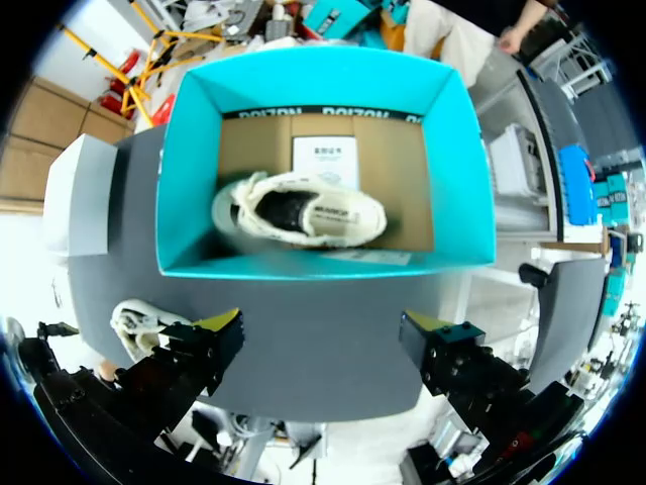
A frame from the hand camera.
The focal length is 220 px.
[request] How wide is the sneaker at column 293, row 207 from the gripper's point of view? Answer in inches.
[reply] 3.3 in wide.
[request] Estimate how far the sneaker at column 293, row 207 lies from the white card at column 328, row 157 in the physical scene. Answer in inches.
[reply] They're about 5.3 in apart.
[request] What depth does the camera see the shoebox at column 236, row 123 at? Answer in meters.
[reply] It's roughly 0.337 m from the lens.
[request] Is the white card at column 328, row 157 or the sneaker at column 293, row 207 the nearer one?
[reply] Looks like the sneaker.
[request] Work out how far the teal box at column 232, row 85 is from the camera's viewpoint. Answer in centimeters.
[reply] Close to 24.8 cm.
